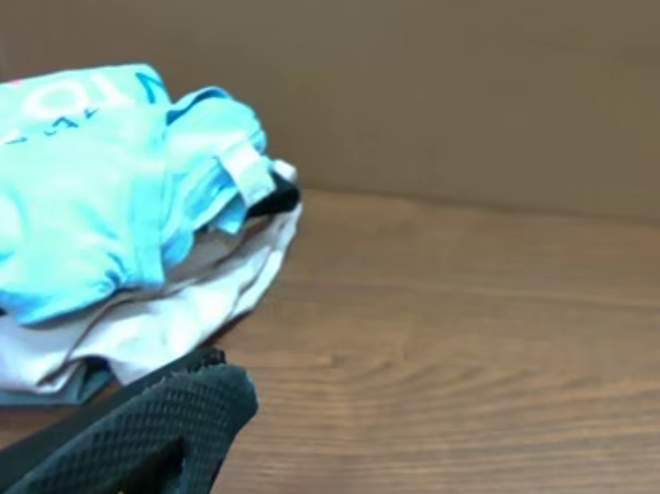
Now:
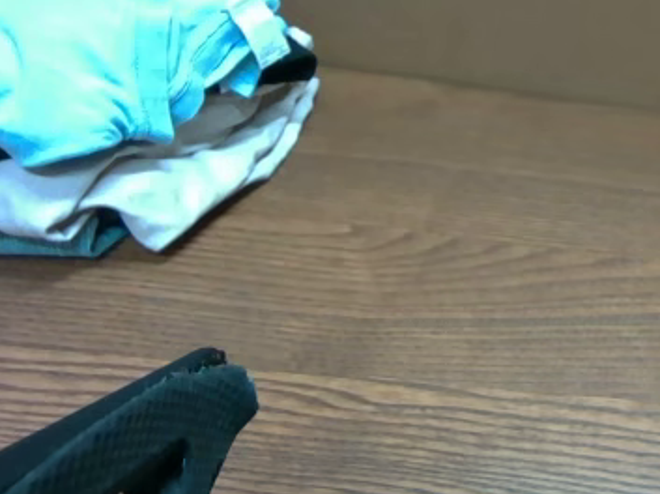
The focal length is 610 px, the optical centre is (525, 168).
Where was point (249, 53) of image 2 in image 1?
[236, 193]
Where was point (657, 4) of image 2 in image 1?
[619, 123]
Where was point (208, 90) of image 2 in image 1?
[197, 232]
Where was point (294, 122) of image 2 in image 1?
[277, 250]
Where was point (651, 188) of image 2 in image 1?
[621, 301]
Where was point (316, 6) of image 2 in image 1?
[297, 132]
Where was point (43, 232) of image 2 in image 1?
[33, 385]
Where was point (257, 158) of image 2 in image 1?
[241, 290]
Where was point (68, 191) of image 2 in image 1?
[60, 343]
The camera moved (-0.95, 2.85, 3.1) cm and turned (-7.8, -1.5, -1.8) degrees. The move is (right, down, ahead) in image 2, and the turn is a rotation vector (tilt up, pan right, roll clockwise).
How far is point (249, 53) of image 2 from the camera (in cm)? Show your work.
Match in image 1: (236, 193)
Lens distortion: small
Without the rotation = (236, 193) rotated by (7.8, 1.5, 1.8) degrees = (255, 101)
Shift in y = 101 - 53 = 48 px
Pixels from centre = 101 - 168 = -67 px
Depth = (focal length * move down - pixels from centre * move ahead) / shift = (610 * 2.85 - (-67) * 3.1) / 48 = (1738.5 - (-207.7)) / 48 = 1946.2 / 48 = 40.5 cm
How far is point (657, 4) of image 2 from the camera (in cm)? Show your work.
Match in image 1: (619, 123)
Lens distortion: small
Without the rotation = (619, 123) rotated by (7.8, 1.5, 1.8) degrees = (640, 41)
Shift in y = 41 - 4 = 37 px
Pixels from centre = 41 - 168 = -127 px
Depth = (focal length * move down - pixels from centre * move ahead) / shift = (610 * 2.85 - (-127) * 3.1) / 37 = (1738.5 - (-393.7)) / 37 = 2132.2 / 37 = 57.6 cm
